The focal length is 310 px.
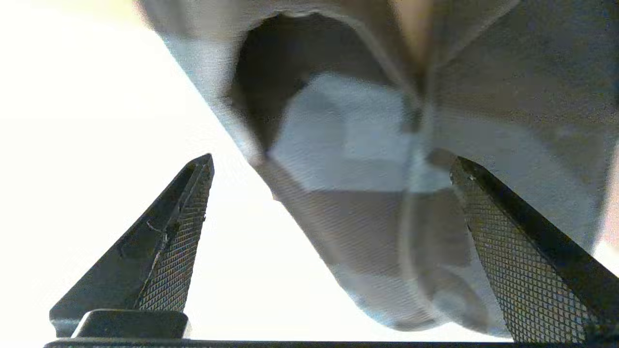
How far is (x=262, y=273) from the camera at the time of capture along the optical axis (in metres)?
0.247

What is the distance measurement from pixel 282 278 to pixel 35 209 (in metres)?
0.214

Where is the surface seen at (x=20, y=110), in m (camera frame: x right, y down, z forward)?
(-0.159, -0.034, 0.171)

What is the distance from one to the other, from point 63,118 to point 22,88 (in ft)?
0.090

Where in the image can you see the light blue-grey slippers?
(367, 145)

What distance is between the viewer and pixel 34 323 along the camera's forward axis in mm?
268

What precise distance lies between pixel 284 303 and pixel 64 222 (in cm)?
19.5

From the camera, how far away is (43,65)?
0.167 meters

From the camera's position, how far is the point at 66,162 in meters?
0.253

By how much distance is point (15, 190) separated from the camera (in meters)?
0.259

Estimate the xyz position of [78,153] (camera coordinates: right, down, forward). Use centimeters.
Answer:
(-18.8, -1.6, 25.1)

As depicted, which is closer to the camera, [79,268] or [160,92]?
[160,92]

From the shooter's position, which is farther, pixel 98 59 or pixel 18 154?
pixel 18 154

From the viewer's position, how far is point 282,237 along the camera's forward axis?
240mm

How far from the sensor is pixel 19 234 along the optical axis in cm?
26.3

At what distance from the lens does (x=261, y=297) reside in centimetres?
25.0
